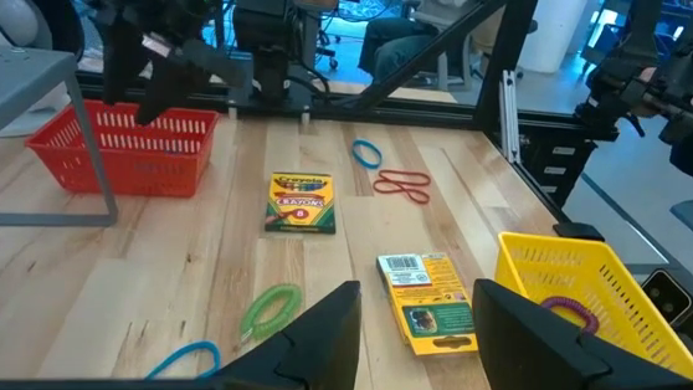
The gripper's remaining advance to be level with the crayon box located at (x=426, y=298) is 21.3 centimeters.
To be in line with the crayon box, the fingertips should slide 2.5 centimeters right.
According to the wrist camera, the crayon box sits relative to the claw's center line at 12.3 centimeters down.
